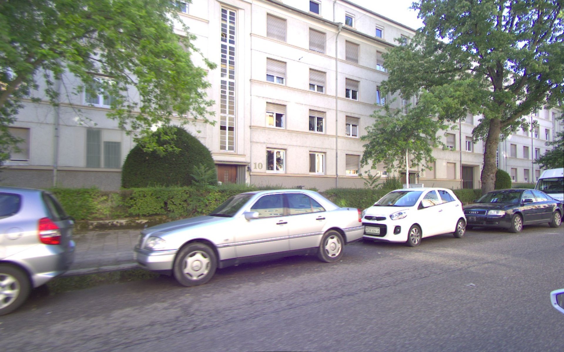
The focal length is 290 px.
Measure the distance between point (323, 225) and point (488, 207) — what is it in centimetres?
732

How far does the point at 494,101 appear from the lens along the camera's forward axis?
18360 mm

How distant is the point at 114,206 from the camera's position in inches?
407

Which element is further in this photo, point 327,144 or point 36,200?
point 327,144

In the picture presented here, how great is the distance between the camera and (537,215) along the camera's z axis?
34.2 ft

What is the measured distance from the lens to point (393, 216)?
7229 millimetres

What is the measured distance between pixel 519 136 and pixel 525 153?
9.04 ft

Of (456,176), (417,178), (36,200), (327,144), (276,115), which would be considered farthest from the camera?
(456,176)

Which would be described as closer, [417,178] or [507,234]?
[507,234]

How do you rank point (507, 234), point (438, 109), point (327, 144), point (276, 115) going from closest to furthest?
point (507, 234) < point (438, 109) < point (276, 115) < point (327, 144)

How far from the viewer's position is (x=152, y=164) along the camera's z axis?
1062 cm

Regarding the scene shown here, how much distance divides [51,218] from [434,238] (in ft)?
26.3

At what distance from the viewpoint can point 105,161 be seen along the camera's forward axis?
15194mm

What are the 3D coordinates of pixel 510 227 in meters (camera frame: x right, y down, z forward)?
(7.49, 1.57, 9.55)

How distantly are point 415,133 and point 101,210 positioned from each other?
48.0ft

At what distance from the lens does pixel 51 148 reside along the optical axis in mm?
13925

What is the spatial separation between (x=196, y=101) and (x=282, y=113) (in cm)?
1197

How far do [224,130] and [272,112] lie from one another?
4619mm

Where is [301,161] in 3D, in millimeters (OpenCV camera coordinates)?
(1245, -1174, 21186)

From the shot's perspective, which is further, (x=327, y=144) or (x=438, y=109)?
(x=327, y=144)

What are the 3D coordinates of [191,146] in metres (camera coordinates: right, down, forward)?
(-3.65, -1.22, 11.48)

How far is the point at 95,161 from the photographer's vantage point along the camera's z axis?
1501 centimetres

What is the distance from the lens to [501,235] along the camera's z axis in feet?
26.0
